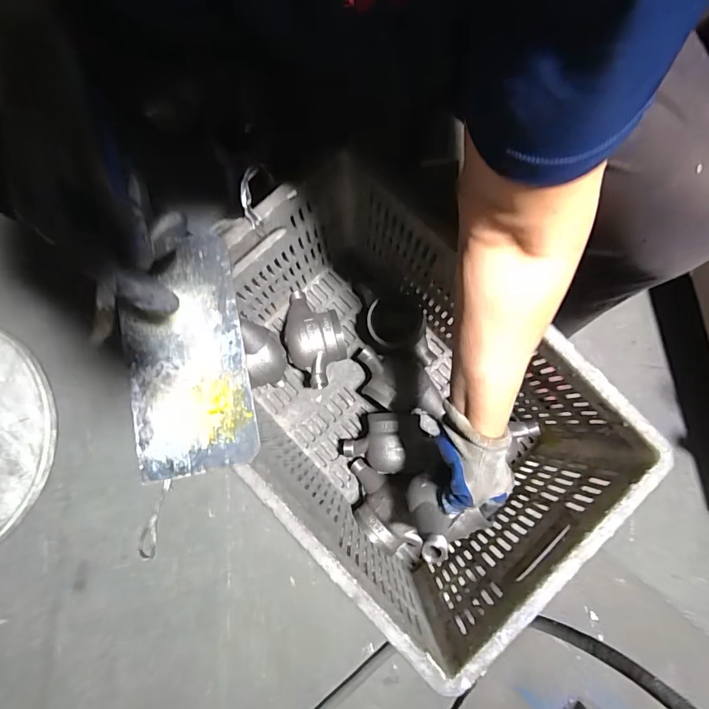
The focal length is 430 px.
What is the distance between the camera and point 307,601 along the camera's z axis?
2.097 ft

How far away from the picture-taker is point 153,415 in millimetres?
425

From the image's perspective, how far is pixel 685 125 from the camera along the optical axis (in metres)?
0.27

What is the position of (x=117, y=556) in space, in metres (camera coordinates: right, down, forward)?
(-0.363, 0.309, 0.661)

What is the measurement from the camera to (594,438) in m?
0.51

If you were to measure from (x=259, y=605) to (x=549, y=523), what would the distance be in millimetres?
426

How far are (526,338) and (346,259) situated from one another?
452 millimetres

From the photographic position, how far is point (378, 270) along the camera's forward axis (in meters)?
0.70

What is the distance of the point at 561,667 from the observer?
606mm

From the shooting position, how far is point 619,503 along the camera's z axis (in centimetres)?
41.4

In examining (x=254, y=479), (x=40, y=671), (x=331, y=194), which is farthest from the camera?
(x=40, y=671)

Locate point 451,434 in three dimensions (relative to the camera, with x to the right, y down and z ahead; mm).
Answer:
(93, 76, 413)

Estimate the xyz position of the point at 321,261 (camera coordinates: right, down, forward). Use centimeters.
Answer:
(-5.1, -14.6, 67.6)

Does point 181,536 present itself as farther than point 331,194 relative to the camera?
Yes

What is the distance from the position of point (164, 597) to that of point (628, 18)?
2.571 feet

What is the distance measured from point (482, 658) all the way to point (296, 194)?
19.15 inches

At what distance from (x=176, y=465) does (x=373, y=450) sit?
27.7 cm

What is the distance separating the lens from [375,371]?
63.0cm

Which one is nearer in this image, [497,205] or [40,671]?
[497,205]

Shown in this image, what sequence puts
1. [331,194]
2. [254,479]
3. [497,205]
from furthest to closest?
[331,194]
[254,479]
[497,205]

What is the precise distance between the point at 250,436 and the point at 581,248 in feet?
1.07

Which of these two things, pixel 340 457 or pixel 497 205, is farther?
pixel 340 457

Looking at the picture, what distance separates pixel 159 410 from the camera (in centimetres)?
42.6
